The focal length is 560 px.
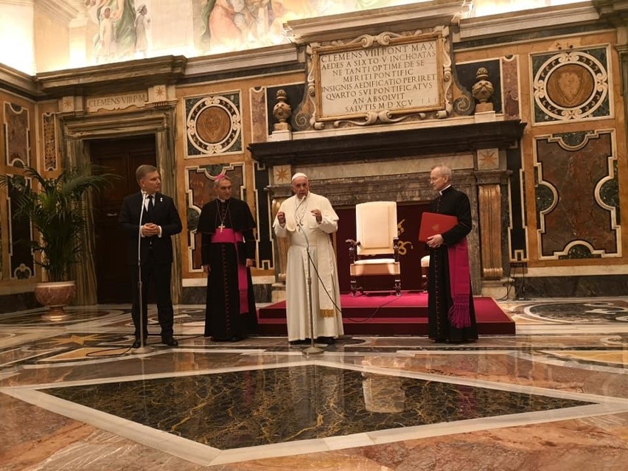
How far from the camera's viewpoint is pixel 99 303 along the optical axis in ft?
31.1

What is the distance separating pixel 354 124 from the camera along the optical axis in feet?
26.7

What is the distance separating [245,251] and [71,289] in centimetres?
382

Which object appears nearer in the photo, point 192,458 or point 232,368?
point 192,458

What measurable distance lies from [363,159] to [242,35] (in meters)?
2.86

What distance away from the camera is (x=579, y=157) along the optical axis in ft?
24.3

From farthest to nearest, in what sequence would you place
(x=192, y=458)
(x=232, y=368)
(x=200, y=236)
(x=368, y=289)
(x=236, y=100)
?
(x=236, y=100)
(x=368, y=289)
(x=200, y=236)
(x=232, y=368)
(x=192, y=458)

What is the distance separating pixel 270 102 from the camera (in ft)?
27.8

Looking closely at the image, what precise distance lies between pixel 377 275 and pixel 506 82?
3.30m

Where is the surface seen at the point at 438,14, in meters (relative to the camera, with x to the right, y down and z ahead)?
(1.71, -3.03, 7.71)

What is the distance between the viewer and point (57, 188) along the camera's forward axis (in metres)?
8.09

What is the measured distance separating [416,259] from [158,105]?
15.2 ft

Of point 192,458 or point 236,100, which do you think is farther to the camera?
point 236,100

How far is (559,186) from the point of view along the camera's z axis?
24.6 ft

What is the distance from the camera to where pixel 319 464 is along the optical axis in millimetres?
2021

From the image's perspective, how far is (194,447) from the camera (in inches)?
88.9

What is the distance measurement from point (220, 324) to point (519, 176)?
4.71m

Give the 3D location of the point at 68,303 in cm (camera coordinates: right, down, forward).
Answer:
(-338, 94, 777)

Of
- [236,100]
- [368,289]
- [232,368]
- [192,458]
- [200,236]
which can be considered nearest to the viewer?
[192,458]

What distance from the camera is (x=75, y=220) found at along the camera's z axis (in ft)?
26.3

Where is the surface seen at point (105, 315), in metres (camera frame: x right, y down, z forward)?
(-2.90, 1.10, 7.80)

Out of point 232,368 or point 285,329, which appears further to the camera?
point 285,329

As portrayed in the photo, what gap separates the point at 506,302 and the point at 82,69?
725 centimetres
